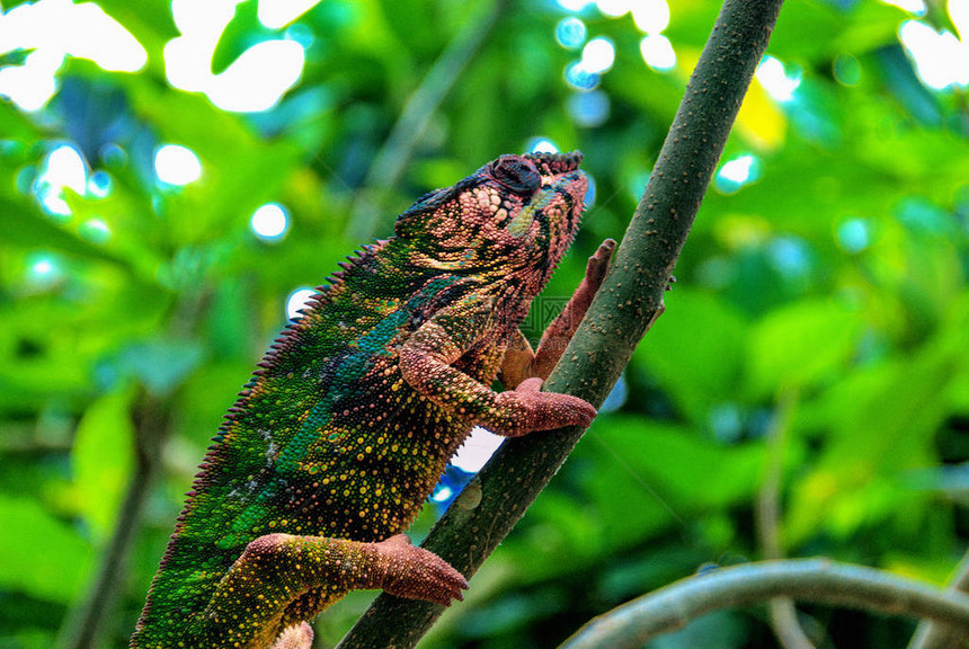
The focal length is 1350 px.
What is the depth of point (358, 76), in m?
0.946
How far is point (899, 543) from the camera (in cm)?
97.2
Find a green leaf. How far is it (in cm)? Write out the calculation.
Pixel: (104, 459)
Endpoints: (95, 535), (112, 392)
Span in pixels = √((112 − 95)² + (535 − 392)²) = 144 px
Physical span ≈ 8.0 cm
Depth = focal length × physical span ÷ span in pixels = 1350 × 8.0 ÷ 144 = 75.0 cm
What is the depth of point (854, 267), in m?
0.998
